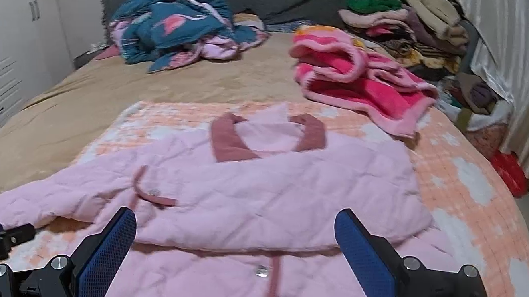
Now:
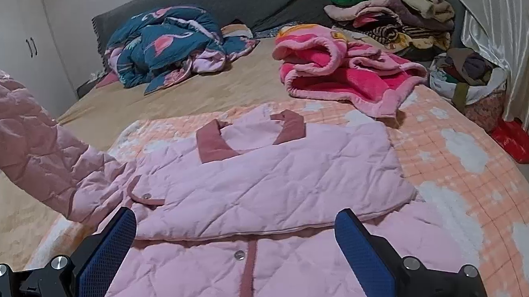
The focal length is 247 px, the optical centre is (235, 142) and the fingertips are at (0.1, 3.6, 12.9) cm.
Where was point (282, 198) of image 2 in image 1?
[309, 214]
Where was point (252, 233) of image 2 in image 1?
[278, 249]
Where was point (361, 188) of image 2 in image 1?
[387, 211]
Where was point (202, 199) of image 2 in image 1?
[221, 205]
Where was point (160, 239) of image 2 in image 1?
[171, 245]
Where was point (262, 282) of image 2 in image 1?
out of view
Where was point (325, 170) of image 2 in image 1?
[352, 187]
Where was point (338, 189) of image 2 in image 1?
[364, 209]
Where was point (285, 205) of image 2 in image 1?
[313, 222]
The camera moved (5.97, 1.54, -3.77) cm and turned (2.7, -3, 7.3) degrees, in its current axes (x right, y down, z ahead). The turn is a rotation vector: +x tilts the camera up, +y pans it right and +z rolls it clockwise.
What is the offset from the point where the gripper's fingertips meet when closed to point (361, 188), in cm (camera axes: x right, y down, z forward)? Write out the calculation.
In image 1: (387, 211)
Lens distortion: too large to triangulate
Estimated depth ≈ 30.1 cm
Right of the camera ≈ 17.2 cm
Down from the camera ≈ 6.3 cm
Offset = (right, down, depth) − fingertips = (17.2, 6.3, 30.1) − (0.1, 3.6, 12.9) = (17.1, 2.7, 17.2) cm
Between the fingers? no
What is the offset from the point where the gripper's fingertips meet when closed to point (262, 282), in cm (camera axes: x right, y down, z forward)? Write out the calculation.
In image 1: out of view, so can't triangulate
Estimated depth ≈ 24.8 cm
Right of the camera ≈ 3.1 cm
Down from the camera ≈ 16.1 cm
Offset = (right, down, depth) − fingertips = (3.1, 16.1, 24.8) − (0.1, 3.6, 12.9) = (3.0, 12.5, 11.9) cm
Between the fingers? no
